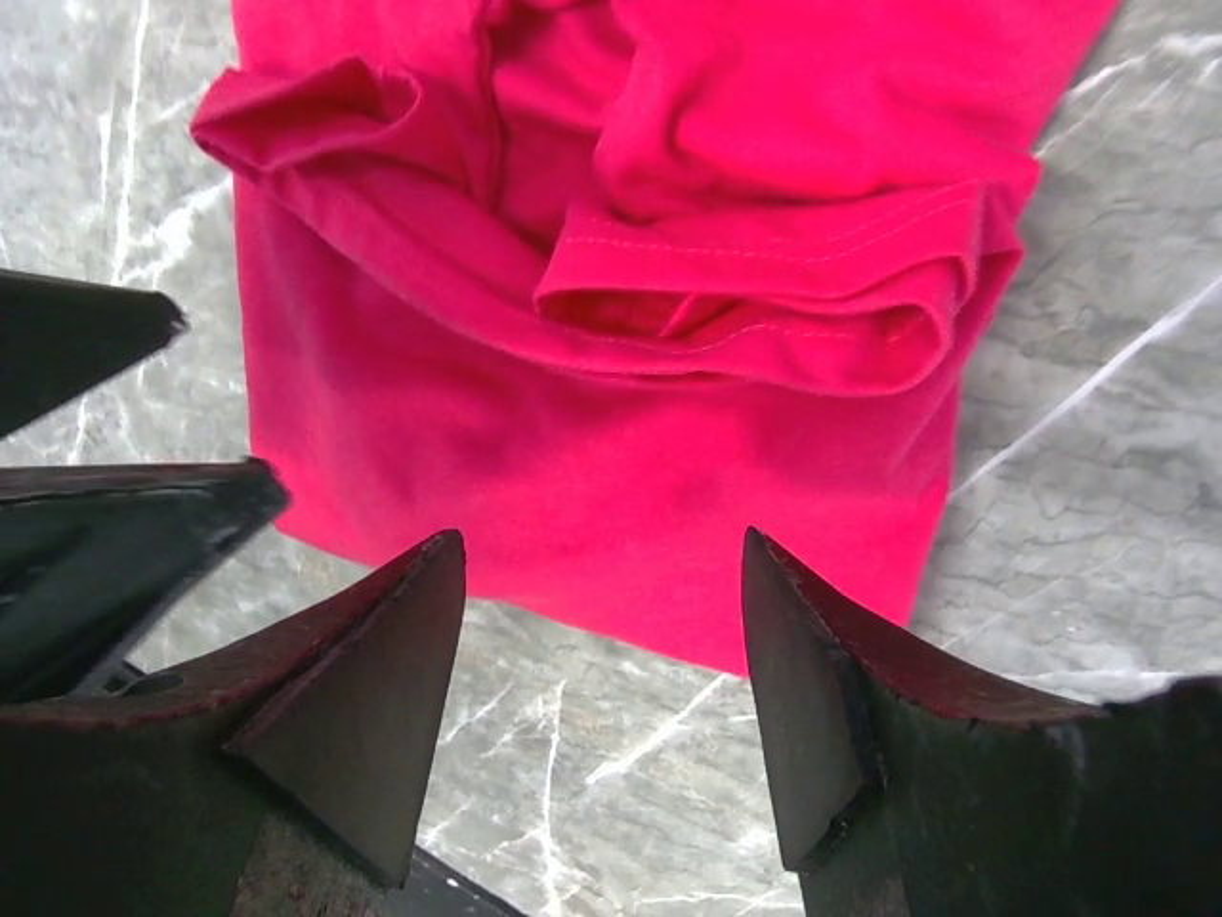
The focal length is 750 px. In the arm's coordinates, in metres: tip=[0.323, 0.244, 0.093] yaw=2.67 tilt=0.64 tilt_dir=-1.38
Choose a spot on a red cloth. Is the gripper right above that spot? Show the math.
Red cloth: at (621, 285)
Going straight down, the gripper lands at: (697, 451)
Offset right in the image ~ -0.008 m
Offset up in the image ~ 0.046 m
Image right, in the arm's axes = (cos(yaw), sin(yaw)) = (cos(2.67), sin(2.67)) = (-0.891, 0.454)
Image up, in the arm's axes = (-sin(yaw), cos(yaw)) = (-0.454, -0.891)
Move = offset right * image right + offset up * image up = -0.008 * (-0.891, 0.454) + 0.046 * (-0.454, -0.891) = (-0.014, -0.045) m
New position = tip + move = (0.323, 0.244) + (-0.014, -0.045) = (0.309, 0.199) m
Distance to move = sqrt((-0.014)**2 + (-0.045)**2) = 0.047 m
Lined up (within 0.02 m)? 0.047 >= 0.02, so no
